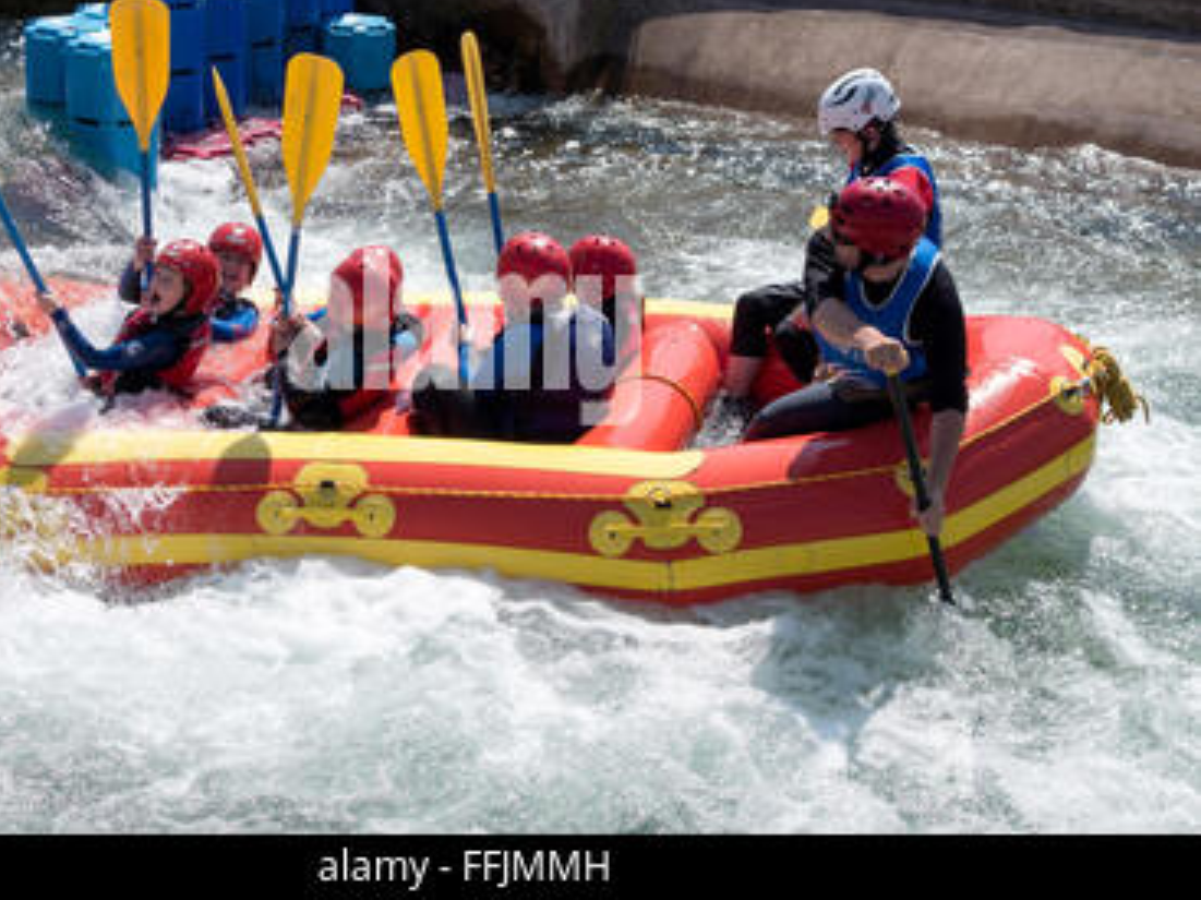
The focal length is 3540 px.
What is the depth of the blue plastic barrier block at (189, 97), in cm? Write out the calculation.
Endpoints: (186, 70), (186, 134)
Real size ≈ 34.0 cm
Apparent size = 134 - 70 = 64 px
Distance from the camera = focal length · real size / apparent size = 3540 · 34.0 / 64 = 1880.6 cm
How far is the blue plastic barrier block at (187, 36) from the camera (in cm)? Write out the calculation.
Endpoints: (185, 4), (189, 70)
Real size ≈ 34.0 cm
Apparent size = √((189 - 185)² + (70 - 4)²) = 66 px
Distance from the camera = focal length · real size / apparent size = 3540 · 34.0 / 66 = 1823.6 cm
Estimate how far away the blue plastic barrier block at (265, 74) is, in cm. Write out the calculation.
Endpoints: (267, 42), (267, 108)
Real size ≈ 36.7 cm
Apparent size = 108 - 42 = 66 px
Distance from the camera = focal length · real size / apparent size = 3540 · 36.7 / 66 = 1968.5 cm
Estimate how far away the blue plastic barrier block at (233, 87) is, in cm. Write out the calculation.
Endpoints: (236, 52), (238, 117)
Real size ≈ 35.4 cm
Apparent size = √((238 - 236)² + (117 - 52)²) = 65 px
Distance from the camera = focal length · real size / apparent size = 3540 · 35.4 / 65 = 1927.9 cm
